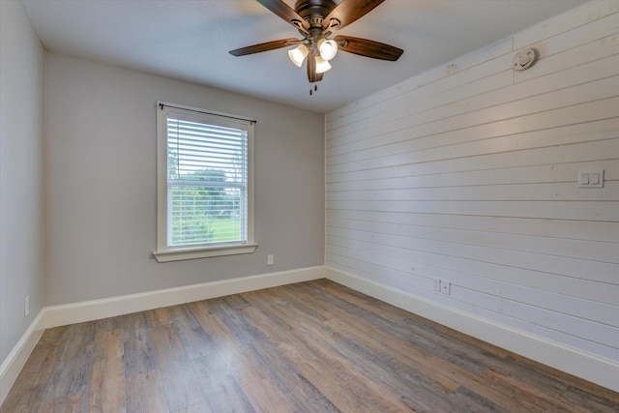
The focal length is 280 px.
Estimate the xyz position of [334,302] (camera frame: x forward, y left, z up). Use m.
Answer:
(3.13, -0.28, -1.07)

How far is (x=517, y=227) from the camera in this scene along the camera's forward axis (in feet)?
6.95

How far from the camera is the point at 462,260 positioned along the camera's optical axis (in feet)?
8.04

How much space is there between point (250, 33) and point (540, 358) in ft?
10.4

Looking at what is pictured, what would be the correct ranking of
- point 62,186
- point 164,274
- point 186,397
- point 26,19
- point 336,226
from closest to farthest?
1. point 186,397
2. point 26,19
3. point 62,186
4. point 164,274
5. point 336,226

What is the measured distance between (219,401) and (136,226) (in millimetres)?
1964

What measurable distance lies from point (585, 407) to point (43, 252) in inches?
157

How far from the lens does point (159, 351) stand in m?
2.11

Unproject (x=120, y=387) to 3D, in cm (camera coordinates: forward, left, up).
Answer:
(171, 115, -110)

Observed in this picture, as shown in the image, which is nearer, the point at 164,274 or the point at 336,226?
the point at 164,274

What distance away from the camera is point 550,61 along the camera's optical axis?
6.43 ft

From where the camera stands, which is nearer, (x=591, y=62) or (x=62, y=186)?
(x=591, y=62)

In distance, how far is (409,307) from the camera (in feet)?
9.45

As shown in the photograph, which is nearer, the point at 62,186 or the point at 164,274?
the point at 62,186

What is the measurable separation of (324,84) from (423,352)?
107 inches

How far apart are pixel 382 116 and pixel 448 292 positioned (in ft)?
6.50

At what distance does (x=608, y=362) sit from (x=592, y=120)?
4.91ft

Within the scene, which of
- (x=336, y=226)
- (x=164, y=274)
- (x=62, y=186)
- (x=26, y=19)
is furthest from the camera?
(x=336, y=226)

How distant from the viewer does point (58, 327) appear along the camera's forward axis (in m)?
2.47

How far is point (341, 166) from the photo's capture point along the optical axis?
12.7ft

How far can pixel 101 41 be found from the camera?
7.48 feet

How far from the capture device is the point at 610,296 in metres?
1.71

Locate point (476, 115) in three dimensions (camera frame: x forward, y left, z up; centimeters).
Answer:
(236, -140, 76)
